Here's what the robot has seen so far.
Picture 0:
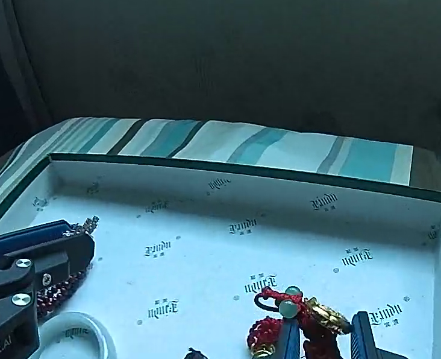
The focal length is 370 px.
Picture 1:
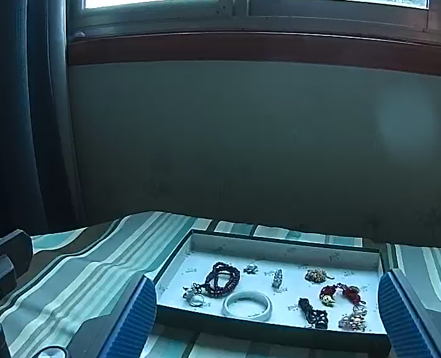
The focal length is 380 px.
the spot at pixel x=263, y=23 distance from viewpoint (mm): 895
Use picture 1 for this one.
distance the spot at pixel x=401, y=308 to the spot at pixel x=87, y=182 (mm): 1151
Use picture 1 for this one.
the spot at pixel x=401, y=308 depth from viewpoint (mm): 95
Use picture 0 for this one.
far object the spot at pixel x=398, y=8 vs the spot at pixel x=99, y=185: spot at pixel x=398, y=8
